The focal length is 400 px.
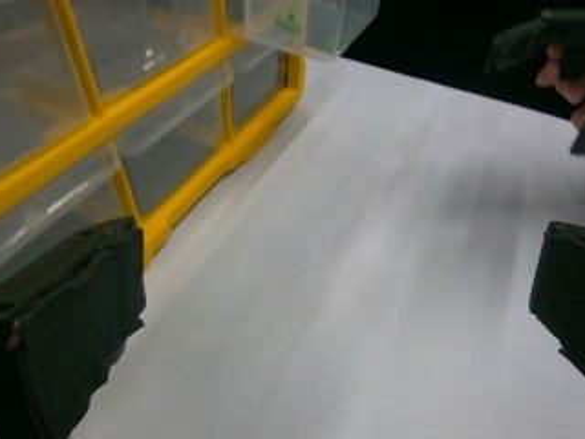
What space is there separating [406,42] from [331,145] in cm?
23.3

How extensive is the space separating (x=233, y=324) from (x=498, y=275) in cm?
21.0

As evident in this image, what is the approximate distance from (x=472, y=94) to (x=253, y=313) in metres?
0.411

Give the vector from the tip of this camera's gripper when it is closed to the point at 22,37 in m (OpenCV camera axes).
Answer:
(-0.126, -0.085, 0.057)

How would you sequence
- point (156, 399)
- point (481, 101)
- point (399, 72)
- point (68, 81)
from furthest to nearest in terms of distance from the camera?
1. point (399, 72)
2. point (481, 101)
3. point (156, 399)
4. point (68, 81)

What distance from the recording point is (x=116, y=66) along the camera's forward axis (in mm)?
222

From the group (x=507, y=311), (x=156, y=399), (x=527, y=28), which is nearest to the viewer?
(x=156, y=399)

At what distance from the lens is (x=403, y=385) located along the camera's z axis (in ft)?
0.813

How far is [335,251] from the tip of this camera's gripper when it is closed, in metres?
0.206

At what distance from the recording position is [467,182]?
0.386 meters

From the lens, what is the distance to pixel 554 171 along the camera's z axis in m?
0.407

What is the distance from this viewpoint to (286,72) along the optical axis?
16.83 inches

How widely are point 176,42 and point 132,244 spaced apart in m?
0.218

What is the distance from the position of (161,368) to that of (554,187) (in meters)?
0.391

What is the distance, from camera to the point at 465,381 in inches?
9.90

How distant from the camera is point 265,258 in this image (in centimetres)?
30.9

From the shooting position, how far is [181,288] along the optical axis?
28.7cm

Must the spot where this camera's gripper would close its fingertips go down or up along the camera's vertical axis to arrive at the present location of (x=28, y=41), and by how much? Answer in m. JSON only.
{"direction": "up", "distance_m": 0.085}

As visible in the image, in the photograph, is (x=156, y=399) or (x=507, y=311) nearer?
(x=156, y=399)

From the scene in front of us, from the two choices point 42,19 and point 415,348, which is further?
point 415,348

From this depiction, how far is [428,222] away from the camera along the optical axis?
34.6 centimetres

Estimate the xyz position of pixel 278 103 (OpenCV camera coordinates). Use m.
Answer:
(-0.014, -0.122, 0.418)

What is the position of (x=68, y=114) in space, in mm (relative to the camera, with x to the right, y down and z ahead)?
(-114, -53, 203)

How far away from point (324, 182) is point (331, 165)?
26 mm

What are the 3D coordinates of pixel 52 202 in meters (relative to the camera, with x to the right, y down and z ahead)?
(-0.121, -0.009, 0.201)

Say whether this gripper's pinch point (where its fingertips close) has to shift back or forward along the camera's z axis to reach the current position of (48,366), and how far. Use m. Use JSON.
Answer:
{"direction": "back", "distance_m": 0.053}
